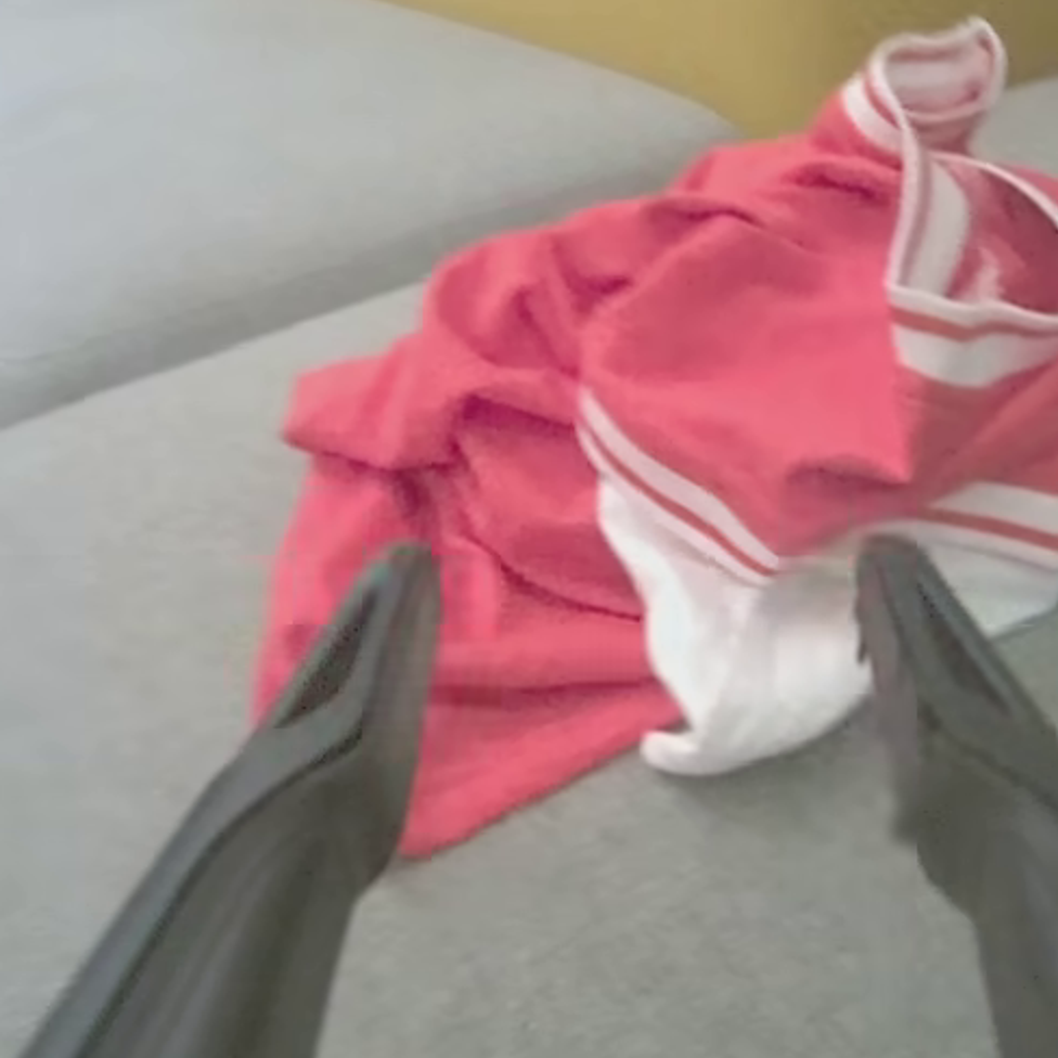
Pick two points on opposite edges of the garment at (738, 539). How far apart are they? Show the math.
Real size ≈ 14.3 cm
Edges: (578, 214), (831, 725)
Apparent size = √((831 − 578)² + (725 − 214)²) = 570 px
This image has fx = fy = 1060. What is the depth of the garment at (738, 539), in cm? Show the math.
Distance = focal length × real size ÷ apparent size = 1060 × 14.3 ÷ 570 = 26.6 cm
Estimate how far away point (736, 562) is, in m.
0.24
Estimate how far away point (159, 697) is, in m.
0.27
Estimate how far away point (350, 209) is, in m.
0.66
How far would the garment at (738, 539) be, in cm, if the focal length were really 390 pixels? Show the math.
Distance = focal length × real size ÷ apparent size = 390 × 14.3 ÷ 570 = 9.8 cm
